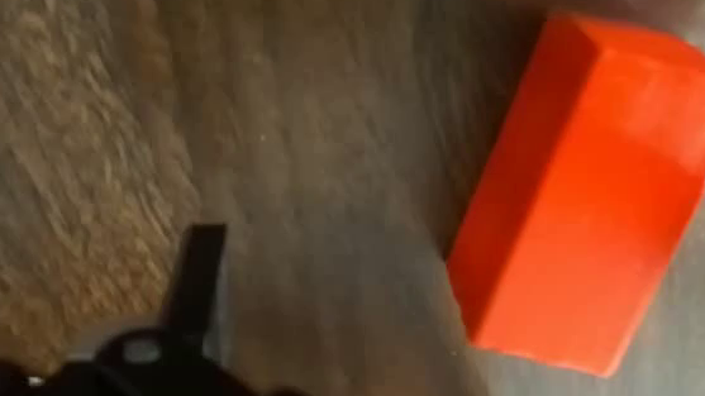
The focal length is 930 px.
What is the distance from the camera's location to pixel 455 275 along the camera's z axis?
194 millimetres

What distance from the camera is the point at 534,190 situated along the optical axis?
0.163 metres

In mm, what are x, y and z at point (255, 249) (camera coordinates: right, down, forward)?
(-21, 11, 195)

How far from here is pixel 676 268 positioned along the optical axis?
0.683 feet

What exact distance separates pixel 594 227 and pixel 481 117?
0.034 m

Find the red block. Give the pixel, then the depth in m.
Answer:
(595, 198), 0.163 m

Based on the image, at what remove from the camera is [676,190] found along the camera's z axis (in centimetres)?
16.3

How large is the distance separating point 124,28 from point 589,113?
0.277ft

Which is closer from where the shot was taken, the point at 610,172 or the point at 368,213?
the point at 610,172

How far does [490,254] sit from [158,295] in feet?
0.234

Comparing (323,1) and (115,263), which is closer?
(323,1)

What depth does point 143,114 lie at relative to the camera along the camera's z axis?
178mm

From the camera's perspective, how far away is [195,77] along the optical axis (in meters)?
0.176

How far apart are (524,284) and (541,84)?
0.037 metres

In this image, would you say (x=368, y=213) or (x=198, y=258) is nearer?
(x=198, y=258)

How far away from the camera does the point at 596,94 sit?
154mm

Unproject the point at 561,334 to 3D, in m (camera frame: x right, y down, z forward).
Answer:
(0.038, 0.025, 0.176)

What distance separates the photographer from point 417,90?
18.2 cm
